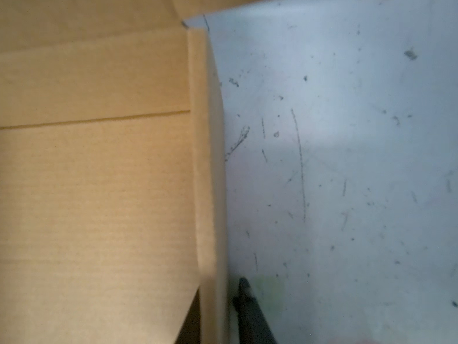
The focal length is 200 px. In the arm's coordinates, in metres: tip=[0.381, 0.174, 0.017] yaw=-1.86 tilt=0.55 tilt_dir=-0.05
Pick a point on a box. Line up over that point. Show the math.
Box: at (82, 229)
Going straight down, the gripper lands at: (221, 286)
Error right in the picture: about -0.074 m
Error up in the picture: about 0.024 m
Picture right, in the arm's axes = (cos(yaw), sin(yaw)) = (cos(-1.86), sin(-1.86)) = (-0.285, -0.958)
Picture up, in the arm's axes = (-sin(yaw), cos(yaw)) = (0.958, -0.285)
Move = error right * picture right + error up * picture up = -0.074 * (-0.285, -0.958) + 0.024 * (0.958, -0.285) = (0.044, 0.064) m
New position = tip + move = (0.381, 0.174) + (0.044, 0.064) = (0.425, 0.238) m
Length of the move = sqrt(0.044^2 + 0.064^2) = 0.078 m
Lined up before moving (within 0.02 m)? 0.078 >= 0.02, so no
